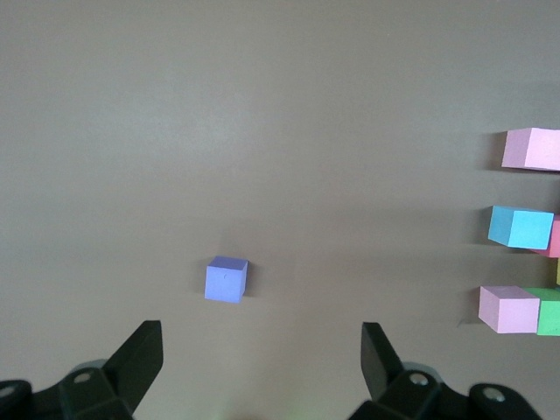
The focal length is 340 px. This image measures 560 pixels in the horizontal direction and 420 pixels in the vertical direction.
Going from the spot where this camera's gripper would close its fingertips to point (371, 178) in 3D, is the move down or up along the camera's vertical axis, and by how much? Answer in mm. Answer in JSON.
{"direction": "up", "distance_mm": 124}

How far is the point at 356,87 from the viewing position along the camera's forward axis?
569 millimetres

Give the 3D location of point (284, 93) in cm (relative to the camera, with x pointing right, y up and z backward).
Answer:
(0.3, 20.6, -57.8)

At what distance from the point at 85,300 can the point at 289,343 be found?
40.5 centimetres

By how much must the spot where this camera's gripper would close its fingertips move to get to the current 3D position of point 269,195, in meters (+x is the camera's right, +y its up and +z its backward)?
(-0.014, 0.095, -0.440)

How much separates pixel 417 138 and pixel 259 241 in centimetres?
32.9

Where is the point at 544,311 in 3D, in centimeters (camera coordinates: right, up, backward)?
(42.2, -15.8, -54.2)

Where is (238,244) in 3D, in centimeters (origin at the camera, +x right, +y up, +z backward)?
(-8.1, -5.6, -62.2)

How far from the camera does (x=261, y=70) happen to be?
0.575 m

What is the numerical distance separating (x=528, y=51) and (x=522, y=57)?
1.1 centimetres

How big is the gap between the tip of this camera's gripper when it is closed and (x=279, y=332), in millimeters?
504

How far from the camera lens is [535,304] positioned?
542 mm

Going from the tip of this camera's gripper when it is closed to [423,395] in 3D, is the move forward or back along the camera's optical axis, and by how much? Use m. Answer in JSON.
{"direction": "back", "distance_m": 0.066}

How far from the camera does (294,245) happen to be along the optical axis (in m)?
0.615

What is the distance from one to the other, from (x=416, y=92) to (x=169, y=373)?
69.4cm

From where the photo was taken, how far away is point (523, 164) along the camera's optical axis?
0.513m

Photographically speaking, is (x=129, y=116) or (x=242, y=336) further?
(x=242, y=336)

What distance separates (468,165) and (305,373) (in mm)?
481

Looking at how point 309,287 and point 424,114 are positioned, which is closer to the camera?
point 424,114

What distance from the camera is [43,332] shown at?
2.201 feet

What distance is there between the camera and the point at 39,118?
1.998ft

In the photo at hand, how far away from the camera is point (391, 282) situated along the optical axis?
61.4 cm

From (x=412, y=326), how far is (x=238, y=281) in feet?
1.091

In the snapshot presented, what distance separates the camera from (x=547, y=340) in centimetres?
61.1
